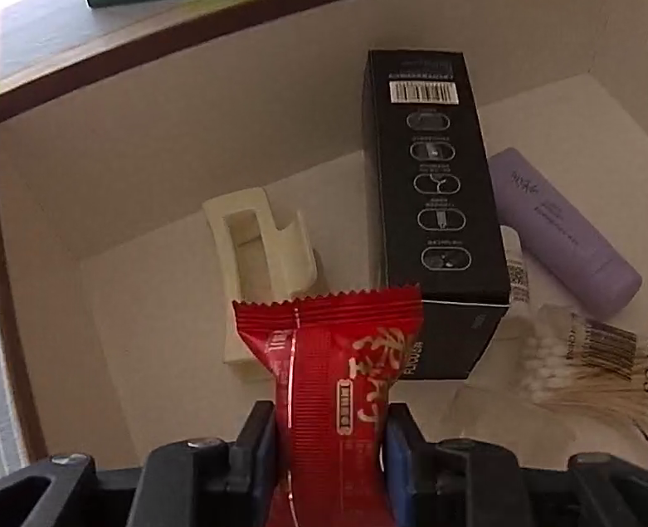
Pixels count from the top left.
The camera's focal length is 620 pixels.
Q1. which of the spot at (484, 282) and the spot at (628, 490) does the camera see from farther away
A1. the spot at (484, 282)

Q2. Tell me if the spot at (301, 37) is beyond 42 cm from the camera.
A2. no

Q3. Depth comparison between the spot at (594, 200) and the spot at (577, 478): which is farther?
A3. the spot at (594, 200)

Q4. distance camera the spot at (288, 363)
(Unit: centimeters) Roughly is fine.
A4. 13 cm

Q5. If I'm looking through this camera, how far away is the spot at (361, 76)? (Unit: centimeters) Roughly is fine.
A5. 29 cm

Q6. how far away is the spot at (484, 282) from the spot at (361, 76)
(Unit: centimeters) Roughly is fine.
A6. 13 cm

